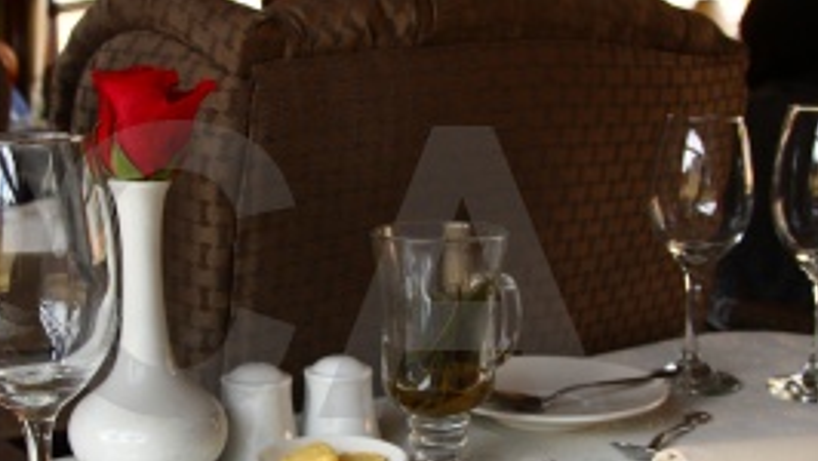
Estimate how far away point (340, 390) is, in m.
0.86
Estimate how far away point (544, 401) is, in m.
0.97
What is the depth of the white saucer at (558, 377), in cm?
99.5
